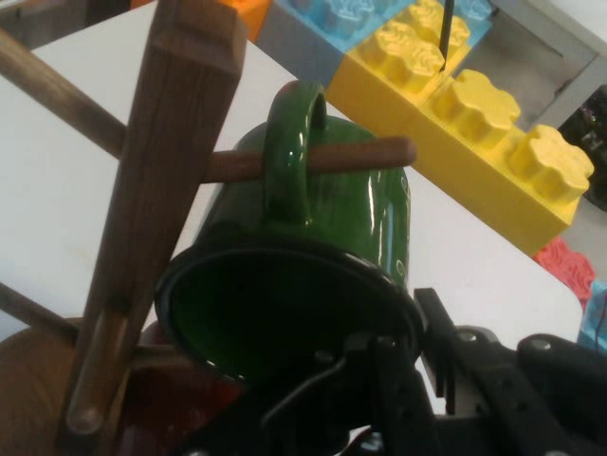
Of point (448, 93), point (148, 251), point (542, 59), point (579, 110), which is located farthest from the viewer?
point (542, 59)

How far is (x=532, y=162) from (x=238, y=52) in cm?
83.2

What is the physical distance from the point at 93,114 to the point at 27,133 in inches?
14.48

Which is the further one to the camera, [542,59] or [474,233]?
[542,59]

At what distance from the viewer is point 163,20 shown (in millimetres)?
135

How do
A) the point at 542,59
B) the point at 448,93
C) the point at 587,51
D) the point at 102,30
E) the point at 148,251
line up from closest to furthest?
the point at 148,251 → the point at 102,30 → the point at 448,93 → the point at 587,51 → the point at 542,59

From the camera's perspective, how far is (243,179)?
0.551 ft

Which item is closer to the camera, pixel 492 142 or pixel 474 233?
pixel 474 233

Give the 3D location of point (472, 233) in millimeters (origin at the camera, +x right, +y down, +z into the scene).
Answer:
(184, 7, 629)

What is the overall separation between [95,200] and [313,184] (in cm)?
34.8

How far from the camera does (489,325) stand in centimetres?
55.7

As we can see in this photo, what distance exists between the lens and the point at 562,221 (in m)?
0.886

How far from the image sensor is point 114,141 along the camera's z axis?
0.526 ft

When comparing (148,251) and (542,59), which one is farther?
(542,59)

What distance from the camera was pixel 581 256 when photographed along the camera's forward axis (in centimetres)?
104.5

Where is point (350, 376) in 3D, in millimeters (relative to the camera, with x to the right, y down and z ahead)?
(11, 36, 140)

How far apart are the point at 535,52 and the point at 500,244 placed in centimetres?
200.5

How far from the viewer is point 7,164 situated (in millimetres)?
454

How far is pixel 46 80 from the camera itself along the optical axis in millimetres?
151

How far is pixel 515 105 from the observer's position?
926 mm

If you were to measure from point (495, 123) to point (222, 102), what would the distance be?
0.811 m

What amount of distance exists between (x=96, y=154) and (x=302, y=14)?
1.723 ft

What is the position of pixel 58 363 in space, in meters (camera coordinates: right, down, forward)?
(-0.154, 0.085, 0.362)
